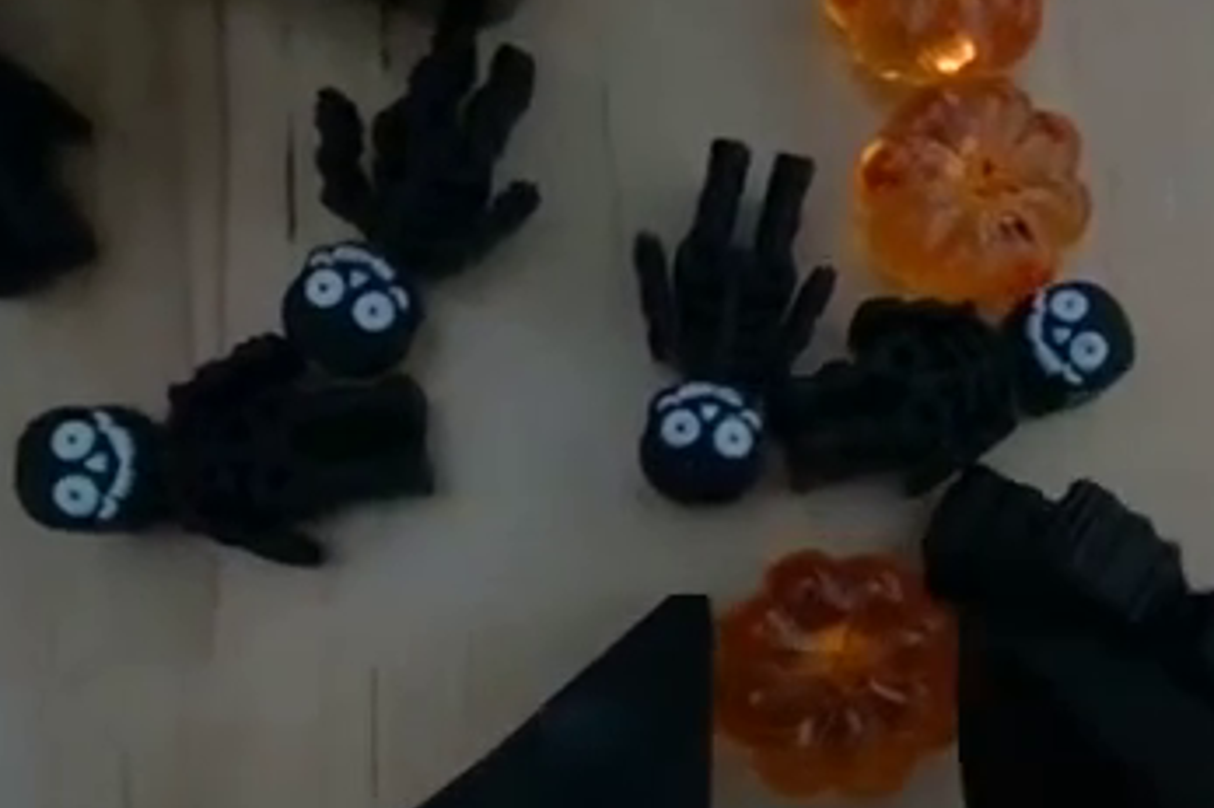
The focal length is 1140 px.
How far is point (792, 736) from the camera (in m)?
0.099
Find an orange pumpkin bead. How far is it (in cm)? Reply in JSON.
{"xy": [974, 201], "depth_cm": 11.1}
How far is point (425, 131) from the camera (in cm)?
10.7
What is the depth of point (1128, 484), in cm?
11.5
